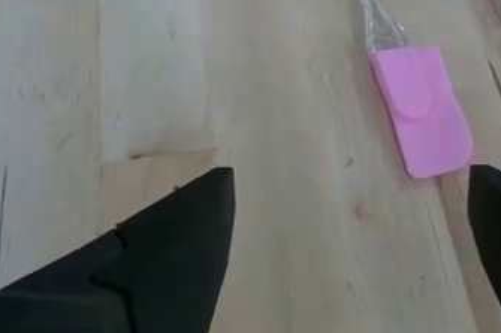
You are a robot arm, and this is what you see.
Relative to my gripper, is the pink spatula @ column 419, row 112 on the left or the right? Right
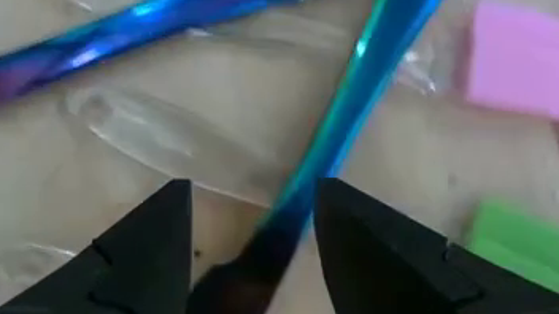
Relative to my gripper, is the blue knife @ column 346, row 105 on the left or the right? Right
